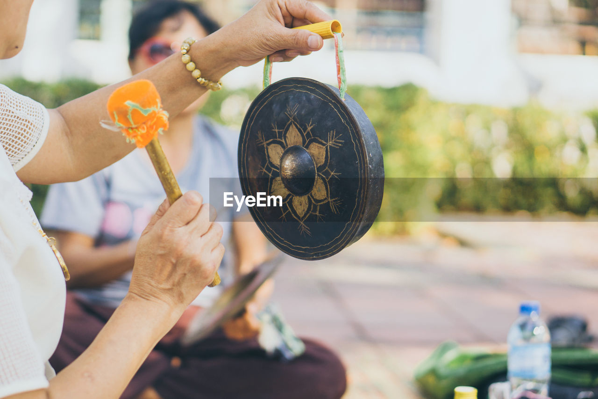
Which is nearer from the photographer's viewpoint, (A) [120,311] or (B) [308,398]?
(A) [120,311]

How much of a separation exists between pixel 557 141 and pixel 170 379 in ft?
27.0

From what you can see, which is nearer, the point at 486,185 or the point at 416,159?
the point at 416,159

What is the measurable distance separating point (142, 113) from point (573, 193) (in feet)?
30.2

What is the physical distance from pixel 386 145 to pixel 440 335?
12.7 ft

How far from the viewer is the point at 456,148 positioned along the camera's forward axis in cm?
852

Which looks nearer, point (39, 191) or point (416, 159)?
point (39, 191)

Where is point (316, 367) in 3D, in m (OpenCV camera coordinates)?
(0.07, 0.67, 2.24)

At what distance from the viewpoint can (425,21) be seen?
38.5 feet

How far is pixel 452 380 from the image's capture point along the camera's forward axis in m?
2.45

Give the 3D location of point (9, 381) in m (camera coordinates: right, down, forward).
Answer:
(-0.46, 0.29, 0.89)

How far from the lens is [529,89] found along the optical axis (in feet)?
37.9

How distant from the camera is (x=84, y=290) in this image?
2287 millimetres

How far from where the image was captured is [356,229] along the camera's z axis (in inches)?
47.1

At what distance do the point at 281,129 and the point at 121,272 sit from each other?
1171 millimetres

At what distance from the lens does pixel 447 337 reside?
3658mm

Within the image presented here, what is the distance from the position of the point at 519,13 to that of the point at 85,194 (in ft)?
38.6

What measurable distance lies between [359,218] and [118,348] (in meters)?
0.53

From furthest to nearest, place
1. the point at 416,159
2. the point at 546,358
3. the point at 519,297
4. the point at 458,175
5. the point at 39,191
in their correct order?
the point at 458,175, the point at 416,159, the point at 39,191, the point at 519,297, the point at 546,358

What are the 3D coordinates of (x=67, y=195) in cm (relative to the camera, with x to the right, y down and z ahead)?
(-95, -2, 230)

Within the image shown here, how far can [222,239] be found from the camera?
96.8 inches

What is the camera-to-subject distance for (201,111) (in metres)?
6.73

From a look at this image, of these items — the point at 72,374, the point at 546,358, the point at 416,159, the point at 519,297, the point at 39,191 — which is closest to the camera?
the point at 72,374
